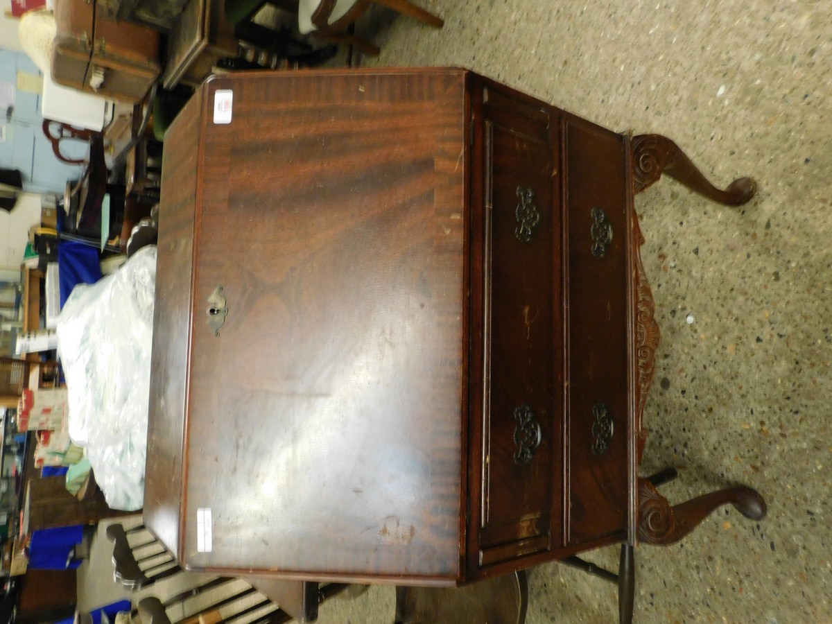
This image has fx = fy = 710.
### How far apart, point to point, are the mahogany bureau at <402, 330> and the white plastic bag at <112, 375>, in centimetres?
84.2 cm

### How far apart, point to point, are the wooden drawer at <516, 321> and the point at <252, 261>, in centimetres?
42.6 cm

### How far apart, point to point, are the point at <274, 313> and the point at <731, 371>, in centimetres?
106.4 cm

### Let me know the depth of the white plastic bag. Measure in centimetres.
157.5 cm

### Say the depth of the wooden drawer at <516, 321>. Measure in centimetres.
113.3 cm

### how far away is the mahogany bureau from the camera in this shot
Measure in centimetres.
105.5 cm

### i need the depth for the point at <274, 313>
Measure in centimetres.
109.6 cm

